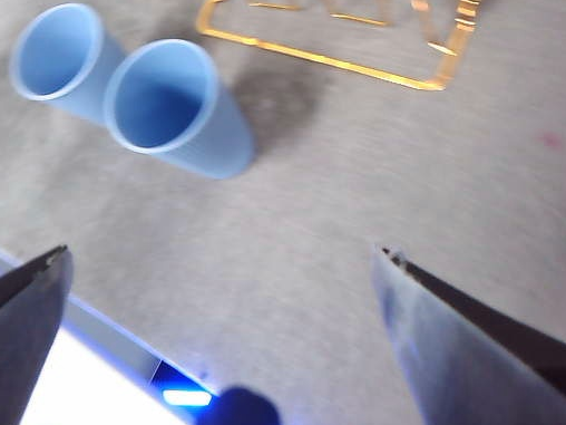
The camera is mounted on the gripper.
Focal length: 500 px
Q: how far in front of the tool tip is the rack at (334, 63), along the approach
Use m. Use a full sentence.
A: For the fingertips to be even with the rack at (334, 63), the arm must advance 0.296 m.
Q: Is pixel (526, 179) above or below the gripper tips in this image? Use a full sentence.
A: In the image, pixel (526, 179) is above the gripper tips.
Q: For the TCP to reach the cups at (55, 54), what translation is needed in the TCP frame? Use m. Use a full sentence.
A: Relative to the gripper's fingertips, the cups at (55, 54) is positioned 0.151 m left, 0.003 m up and 0.321 m forward.
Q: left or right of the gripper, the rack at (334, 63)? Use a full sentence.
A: Measured against the claw, the rack at (334, 63) lies right.
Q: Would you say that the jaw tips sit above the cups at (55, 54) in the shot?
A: No.
